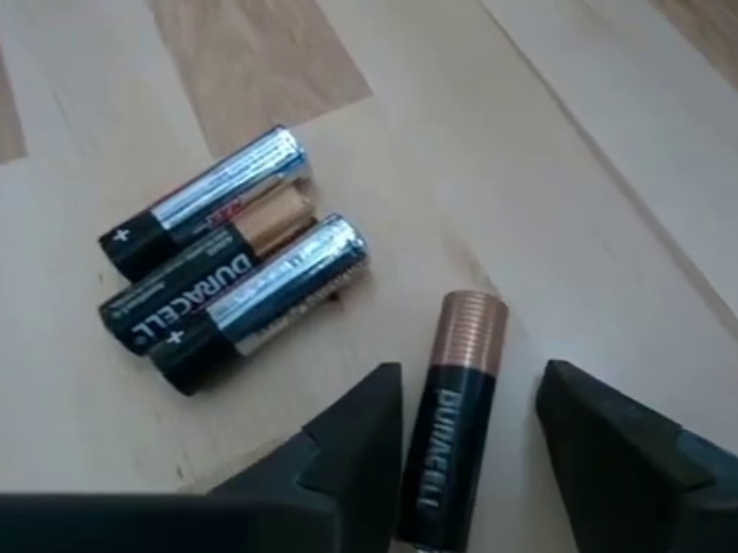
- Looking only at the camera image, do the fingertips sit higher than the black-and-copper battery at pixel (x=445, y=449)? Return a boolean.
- True.
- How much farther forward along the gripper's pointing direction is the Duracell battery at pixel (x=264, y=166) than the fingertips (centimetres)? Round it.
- 3 centimetres.
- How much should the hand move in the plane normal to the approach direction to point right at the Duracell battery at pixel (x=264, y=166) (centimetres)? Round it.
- 5 centimetres left, 4 centimetres up.
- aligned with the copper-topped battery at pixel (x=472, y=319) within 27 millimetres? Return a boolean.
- True
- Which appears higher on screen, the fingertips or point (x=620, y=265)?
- Point (x=620, y=265).
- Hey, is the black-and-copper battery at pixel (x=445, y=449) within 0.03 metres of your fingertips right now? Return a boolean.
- True
